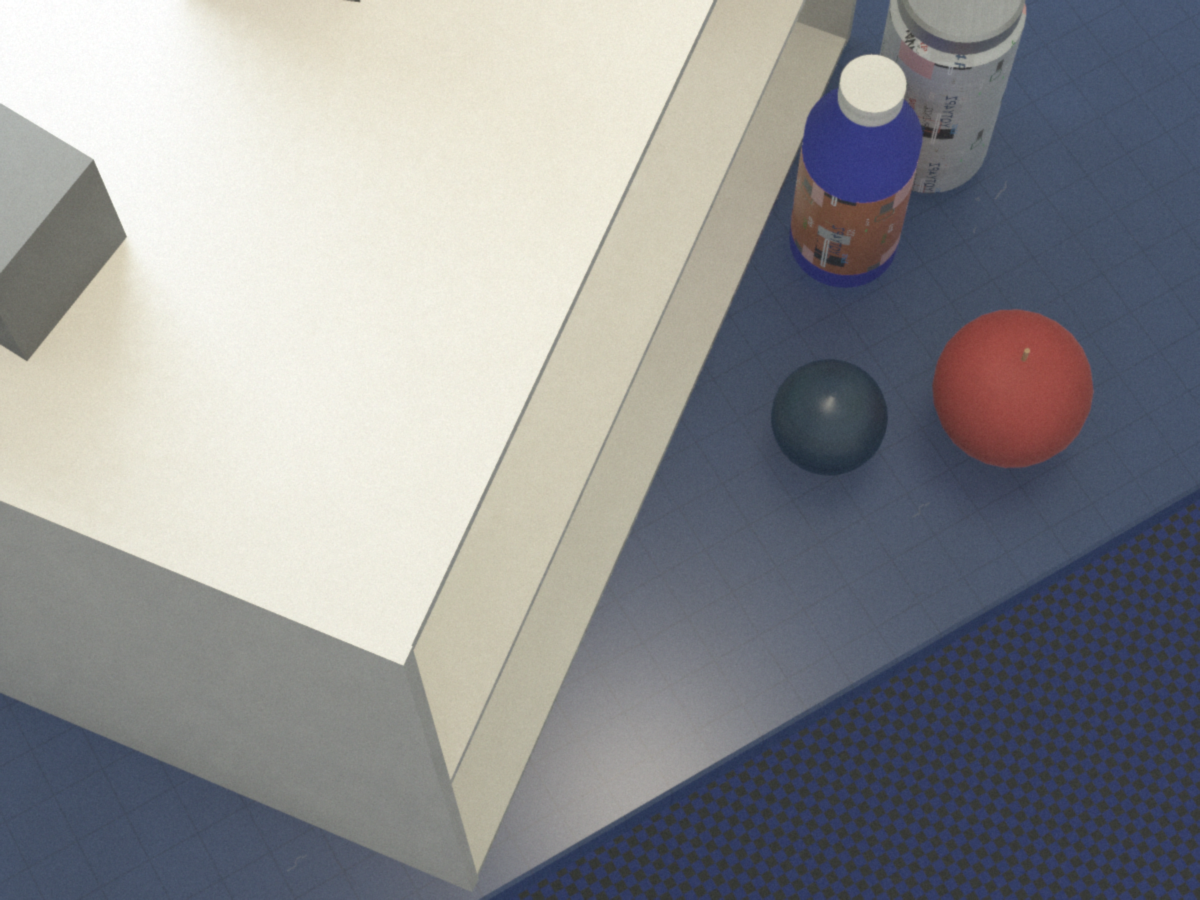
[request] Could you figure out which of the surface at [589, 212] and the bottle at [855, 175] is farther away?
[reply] bottle at [855, 175]
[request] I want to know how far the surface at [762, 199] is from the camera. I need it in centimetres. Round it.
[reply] 123
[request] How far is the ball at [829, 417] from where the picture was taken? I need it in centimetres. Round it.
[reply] 113
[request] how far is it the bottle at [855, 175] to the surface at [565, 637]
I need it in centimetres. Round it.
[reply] 26
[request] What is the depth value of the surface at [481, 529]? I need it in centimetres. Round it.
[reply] 97
